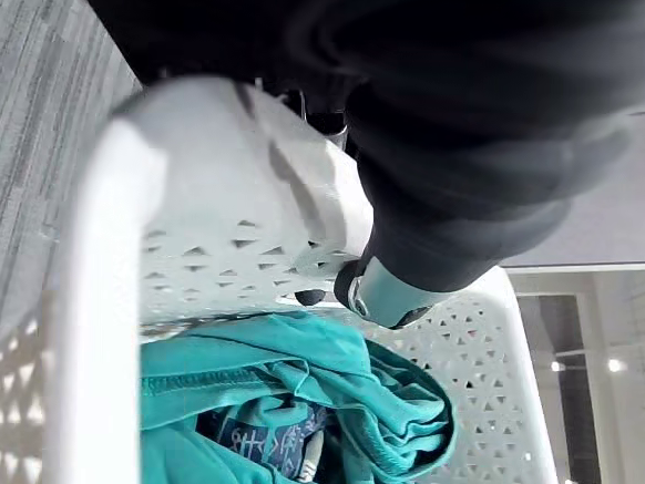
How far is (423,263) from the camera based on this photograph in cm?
7.8

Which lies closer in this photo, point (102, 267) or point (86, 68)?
point (102, 267)

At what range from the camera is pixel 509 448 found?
19.8 cm

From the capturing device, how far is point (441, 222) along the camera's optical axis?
0.212 ft

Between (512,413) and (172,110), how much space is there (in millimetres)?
243

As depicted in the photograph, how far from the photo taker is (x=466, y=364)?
0.211 meters

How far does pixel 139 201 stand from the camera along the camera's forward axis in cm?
7.1

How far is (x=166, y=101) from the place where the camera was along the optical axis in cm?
7.0

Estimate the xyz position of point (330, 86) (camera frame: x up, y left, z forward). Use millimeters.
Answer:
(33, -2, 73)

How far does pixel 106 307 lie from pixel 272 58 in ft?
0.191

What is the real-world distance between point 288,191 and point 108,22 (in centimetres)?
4.9

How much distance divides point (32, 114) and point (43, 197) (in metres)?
0.162

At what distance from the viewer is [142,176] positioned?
69mm

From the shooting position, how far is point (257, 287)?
13.2 centimetres

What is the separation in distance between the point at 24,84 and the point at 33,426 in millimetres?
811

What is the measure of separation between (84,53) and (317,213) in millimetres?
966

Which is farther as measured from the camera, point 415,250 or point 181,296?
point 181,296

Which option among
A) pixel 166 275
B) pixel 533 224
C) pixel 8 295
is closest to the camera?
pixel 533 224

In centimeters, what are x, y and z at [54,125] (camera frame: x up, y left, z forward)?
(24.1, 55.3, 71.9)

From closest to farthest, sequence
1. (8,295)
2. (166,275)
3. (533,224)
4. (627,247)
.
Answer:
(533,224) < (166,275) < (8,295) < (627,247)

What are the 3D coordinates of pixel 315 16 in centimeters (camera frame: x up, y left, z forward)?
(3.7, 0.1, 5.6)

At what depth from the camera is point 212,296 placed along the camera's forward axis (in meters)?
0.131

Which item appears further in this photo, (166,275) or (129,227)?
(166,275)
